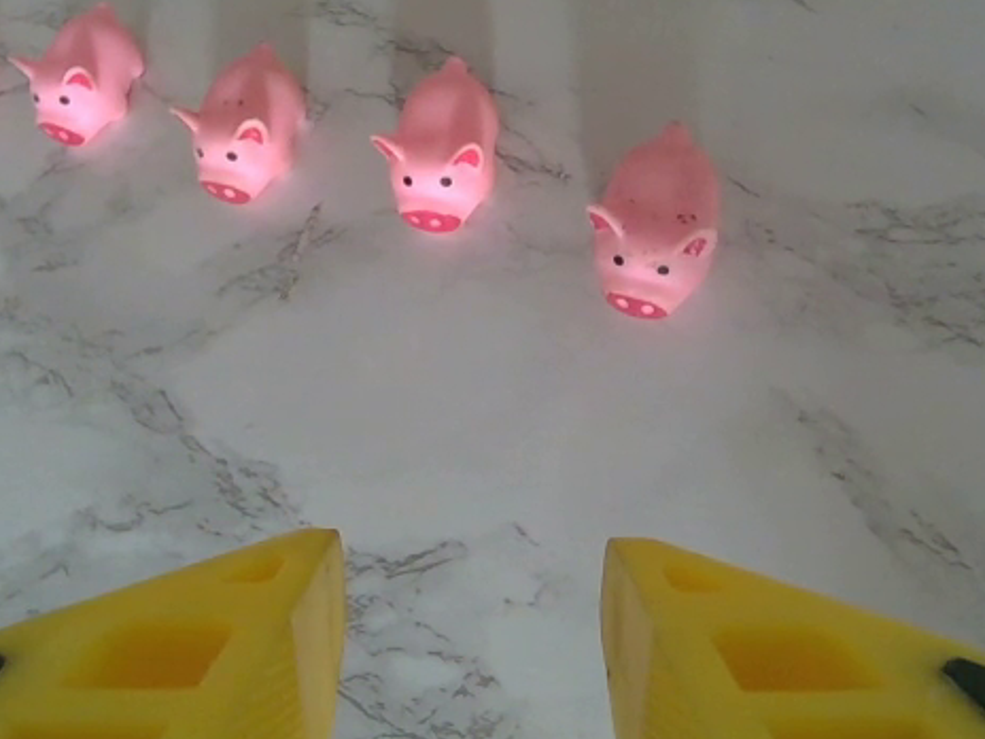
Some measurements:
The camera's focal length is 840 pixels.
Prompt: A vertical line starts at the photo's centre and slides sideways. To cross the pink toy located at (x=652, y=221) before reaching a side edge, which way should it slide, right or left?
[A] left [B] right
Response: [B] right

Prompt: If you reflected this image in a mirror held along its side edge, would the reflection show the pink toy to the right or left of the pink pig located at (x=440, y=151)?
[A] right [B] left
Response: [B] left

